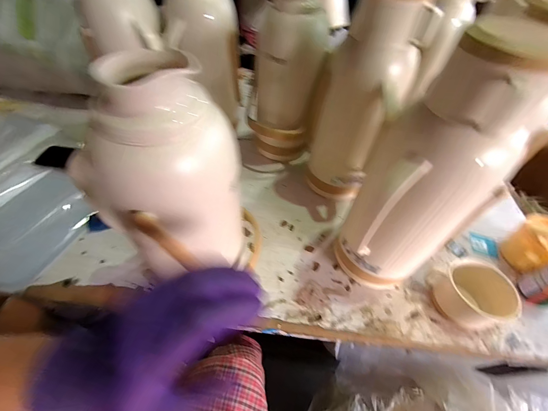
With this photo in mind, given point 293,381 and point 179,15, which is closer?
point 179,15

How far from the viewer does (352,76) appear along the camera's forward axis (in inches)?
17.44

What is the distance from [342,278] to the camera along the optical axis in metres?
0.52

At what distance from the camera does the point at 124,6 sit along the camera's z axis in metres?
0.50

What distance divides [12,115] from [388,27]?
0.99 meters

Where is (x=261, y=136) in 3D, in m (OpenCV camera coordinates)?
(-0.031, -0.177, 0.658)

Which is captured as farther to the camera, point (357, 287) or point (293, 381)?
point (293, 381)

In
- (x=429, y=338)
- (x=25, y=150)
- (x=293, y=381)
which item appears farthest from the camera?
(x=293, y=381)

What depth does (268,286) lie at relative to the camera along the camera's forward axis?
0.50 m

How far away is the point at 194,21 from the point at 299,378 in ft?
5.11

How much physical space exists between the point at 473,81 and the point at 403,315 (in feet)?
1.33

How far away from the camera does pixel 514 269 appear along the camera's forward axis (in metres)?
0.54

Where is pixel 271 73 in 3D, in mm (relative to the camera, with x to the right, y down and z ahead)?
(-6, -283, 555)

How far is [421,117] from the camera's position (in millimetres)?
300

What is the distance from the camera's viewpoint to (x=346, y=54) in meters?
0.45

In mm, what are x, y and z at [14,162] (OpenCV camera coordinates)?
(-635, -107, 634)

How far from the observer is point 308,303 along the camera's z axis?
1.598 ft

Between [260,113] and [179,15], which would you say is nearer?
[179,15]

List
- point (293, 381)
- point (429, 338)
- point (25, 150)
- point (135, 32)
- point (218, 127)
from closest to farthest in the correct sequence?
point (218, 127), point (429, 338), point (135, 32), point (25, 150), point (293, 381)

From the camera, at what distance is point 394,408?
1.772 ft

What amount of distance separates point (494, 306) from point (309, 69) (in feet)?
1.89

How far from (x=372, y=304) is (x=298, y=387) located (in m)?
1.15

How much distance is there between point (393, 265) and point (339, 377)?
45.0cm
